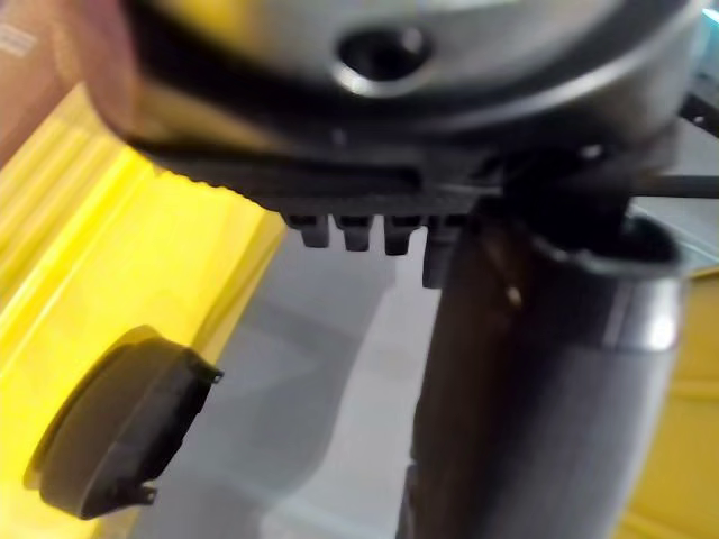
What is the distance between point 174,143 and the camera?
46 millimetres

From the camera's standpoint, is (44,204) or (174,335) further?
(174,335)

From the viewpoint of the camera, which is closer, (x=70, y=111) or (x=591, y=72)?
(x=591, y=72)

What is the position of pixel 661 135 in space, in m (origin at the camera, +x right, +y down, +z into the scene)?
(0.039, -0.021, 0.045)

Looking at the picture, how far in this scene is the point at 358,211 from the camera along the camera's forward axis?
7.4 cm

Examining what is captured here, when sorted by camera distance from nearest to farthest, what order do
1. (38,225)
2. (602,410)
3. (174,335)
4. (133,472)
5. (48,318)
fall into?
(602,410) < (38,225) < (48,318) < (133,472) < (174,335)

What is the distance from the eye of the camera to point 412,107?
1.62 inches

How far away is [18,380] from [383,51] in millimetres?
247

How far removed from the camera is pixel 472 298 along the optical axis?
4.8cm

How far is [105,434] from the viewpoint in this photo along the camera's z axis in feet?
0.775

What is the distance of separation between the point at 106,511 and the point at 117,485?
20 mm

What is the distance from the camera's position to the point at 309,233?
10.8 centimetres

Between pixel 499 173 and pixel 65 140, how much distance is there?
21.6cm

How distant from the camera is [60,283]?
0.177m

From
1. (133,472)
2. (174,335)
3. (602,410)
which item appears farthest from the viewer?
(174,335)

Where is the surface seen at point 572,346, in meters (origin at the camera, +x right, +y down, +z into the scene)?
(0.022, 0.006, 0.037)

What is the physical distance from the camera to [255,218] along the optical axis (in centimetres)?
44.6

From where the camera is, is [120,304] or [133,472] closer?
[120,304]

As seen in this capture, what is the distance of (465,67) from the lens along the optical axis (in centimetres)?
3.8

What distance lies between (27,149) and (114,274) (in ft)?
0.280

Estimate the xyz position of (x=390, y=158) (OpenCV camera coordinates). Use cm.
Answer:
(0.2, -1.9, 4.7)

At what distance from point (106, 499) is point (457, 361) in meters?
0.347

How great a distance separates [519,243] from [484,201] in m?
0.010
